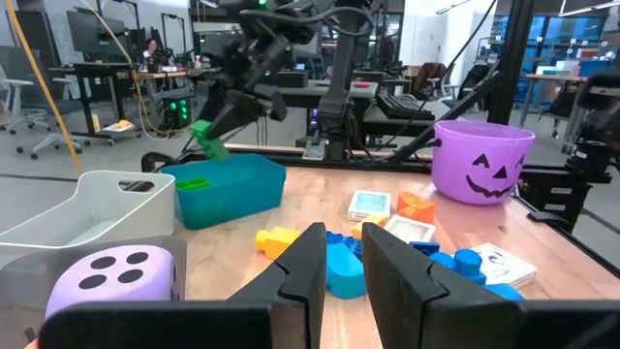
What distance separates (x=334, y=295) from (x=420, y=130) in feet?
2.670

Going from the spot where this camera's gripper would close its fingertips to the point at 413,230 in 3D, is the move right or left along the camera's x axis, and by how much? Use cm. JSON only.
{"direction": "right", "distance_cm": 13.5}

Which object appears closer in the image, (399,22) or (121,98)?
(399,22)

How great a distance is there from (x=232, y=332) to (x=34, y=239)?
1.540 ft

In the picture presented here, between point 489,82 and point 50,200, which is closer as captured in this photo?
point 489,82

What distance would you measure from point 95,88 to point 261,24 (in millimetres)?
4480

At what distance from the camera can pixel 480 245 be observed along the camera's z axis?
42.2 cm

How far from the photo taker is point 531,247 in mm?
453

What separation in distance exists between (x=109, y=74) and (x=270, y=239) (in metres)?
4.443

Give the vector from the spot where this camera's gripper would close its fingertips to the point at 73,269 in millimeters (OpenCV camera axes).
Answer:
(-199, 54, 136)

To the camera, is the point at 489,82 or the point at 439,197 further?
the point at 489,82

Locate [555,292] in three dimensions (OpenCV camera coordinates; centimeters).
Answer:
(28.5, 13.4, 36.4)

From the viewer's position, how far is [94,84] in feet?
12.800

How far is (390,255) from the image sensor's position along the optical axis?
0.079m

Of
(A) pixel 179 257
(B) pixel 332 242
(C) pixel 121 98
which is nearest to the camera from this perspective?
(A) pixel 179 257

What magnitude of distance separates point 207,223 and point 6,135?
5.043 metres

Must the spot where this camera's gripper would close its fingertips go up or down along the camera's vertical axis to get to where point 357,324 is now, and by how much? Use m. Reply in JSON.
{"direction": "down", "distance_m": 0.127}

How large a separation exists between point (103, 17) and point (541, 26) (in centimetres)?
570.1

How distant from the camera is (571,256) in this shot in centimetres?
43.4

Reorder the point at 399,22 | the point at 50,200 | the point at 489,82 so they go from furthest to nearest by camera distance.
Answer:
the point at 399,22 → the point at 50,200 → the point at 489,82

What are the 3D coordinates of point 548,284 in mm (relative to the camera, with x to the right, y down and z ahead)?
(287, 129, 377)

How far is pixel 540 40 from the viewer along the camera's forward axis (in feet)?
14.032

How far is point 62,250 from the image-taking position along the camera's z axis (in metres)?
0.274

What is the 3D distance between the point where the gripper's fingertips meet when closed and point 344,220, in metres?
0.413

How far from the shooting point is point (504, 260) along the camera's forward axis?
0.388m

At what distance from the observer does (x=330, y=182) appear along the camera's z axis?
673 millimetres

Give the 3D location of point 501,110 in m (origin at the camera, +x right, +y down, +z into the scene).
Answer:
(0.418, -0.150, 0.690)
